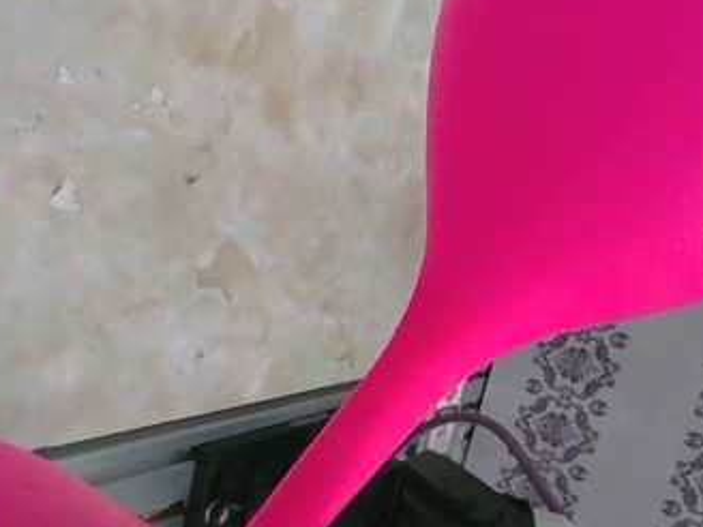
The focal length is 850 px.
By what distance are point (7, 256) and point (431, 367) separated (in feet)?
0.72

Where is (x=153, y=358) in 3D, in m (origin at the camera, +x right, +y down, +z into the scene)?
(-0.088, 0.042, 0.366)

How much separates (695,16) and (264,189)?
320 mm

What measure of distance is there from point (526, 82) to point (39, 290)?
240mm

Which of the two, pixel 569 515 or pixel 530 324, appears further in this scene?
pixel 569 515

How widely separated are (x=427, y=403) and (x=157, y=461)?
1.016 feet

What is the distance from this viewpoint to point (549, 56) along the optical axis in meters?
0.10

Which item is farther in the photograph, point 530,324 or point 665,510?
point 665,510

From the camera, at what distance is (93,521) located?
0.279 ft

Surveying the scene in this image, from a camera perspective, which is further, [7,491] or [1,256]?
[1,256]

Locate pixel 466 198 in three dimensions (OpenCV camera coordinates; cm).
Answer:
(1.4, -0.8, 10.8)

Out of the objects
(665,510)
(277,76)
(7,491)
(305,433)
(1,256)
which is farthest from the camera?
(665,510)

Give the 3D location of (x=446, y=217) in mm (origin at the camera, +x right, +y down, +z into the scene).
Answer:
(12, -6, 109)

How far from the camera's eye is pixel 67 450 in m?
0.34

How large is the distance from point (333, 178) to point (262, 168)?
2.64 inches

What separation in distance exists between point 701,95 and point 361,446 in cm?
5.5

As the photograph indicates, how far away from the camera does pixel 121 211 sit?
327 millimetres

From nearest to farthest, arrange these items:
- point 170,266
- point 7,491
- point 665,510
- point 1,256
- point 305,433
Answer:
point 7,491, point 1,256, point 170,266, point 305,433, point 665,510

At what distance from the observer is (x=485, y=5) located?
4.21 inches

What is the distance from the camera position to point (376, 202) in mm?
510

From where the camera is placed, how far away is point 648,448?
2.344 feet

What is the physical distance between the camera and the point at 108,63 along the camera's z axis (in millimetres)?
303

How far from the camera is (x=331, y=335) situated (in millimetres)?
503
